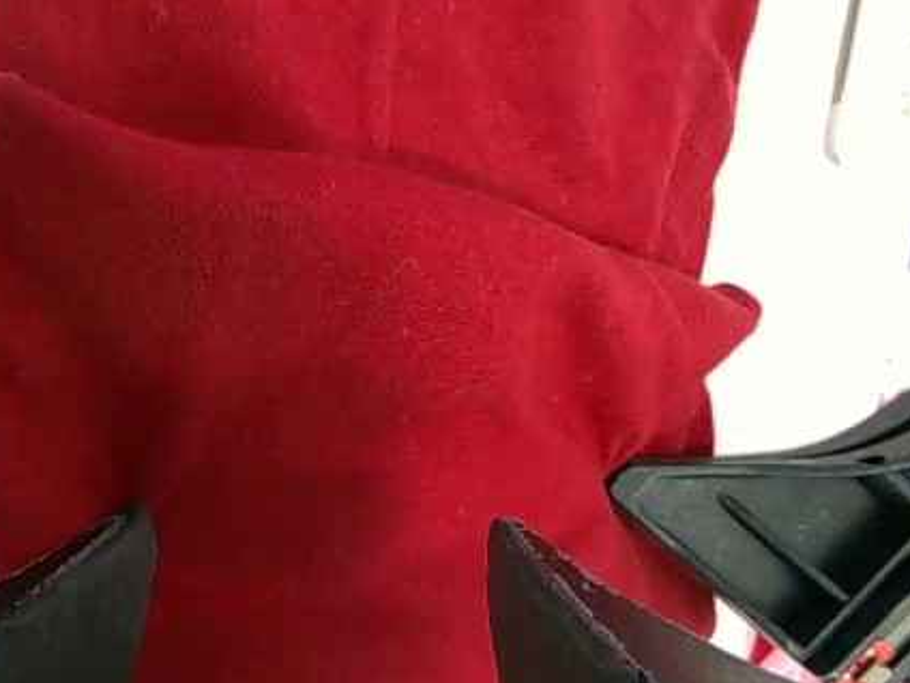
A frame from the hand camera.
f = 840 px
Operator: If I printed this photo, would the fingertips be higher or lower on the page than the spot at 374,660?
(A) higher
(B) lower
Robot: (A)
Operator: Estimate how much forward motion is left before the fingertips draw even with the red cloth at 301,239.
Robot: 2.7 centimetres
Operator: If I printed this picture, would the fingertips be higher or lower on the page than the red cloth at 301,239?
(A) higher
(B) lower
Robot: (B)
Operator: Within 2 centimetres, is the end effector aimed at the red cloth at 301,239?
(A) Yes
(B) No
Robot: (B)
